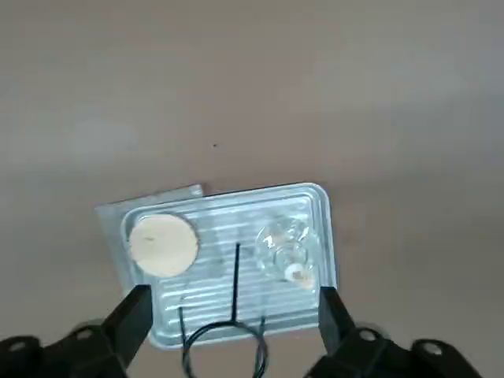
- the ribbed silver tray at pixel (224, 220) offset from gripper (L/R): Left by 32 mm.
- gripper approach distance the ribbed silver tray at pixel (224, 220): 233 mm.
